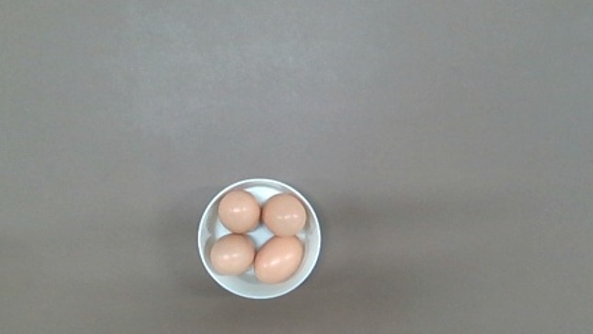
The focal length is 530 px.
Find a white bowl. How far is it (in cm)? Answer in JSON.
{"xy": [244, 285], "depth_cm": 52.2}
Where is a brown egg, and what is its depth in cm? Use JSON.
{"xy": [278, 258], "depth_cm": 50.9}
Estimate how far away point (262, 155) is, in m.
0.544
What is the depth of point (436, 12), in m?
0.526
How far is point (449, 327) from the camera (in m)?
0.567
